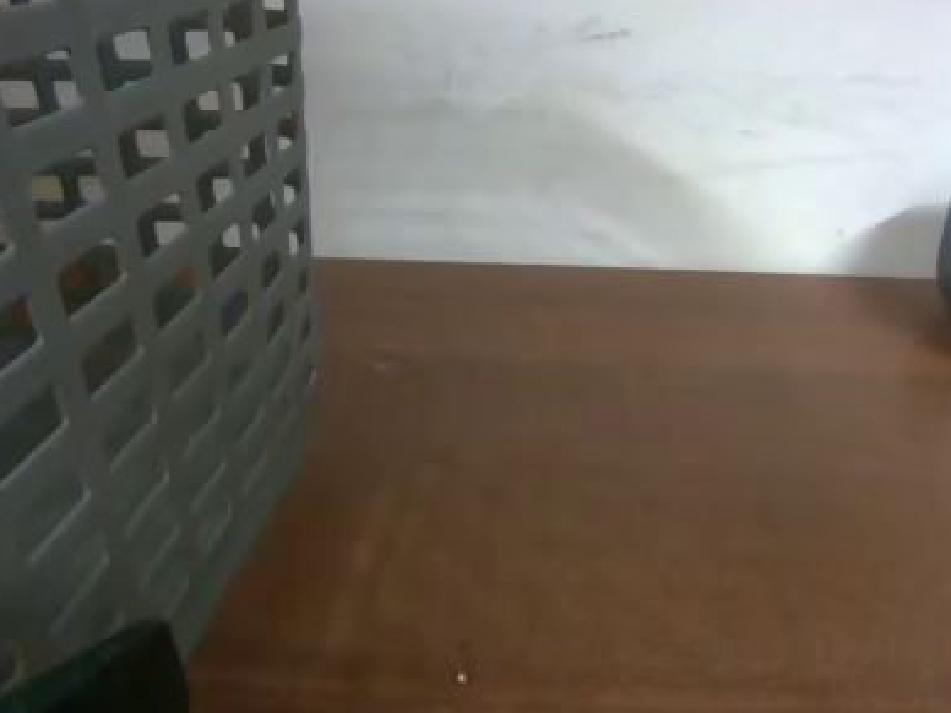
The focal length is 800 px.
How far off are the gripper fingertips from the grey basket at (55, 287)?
Estimated at 0.160 meters.
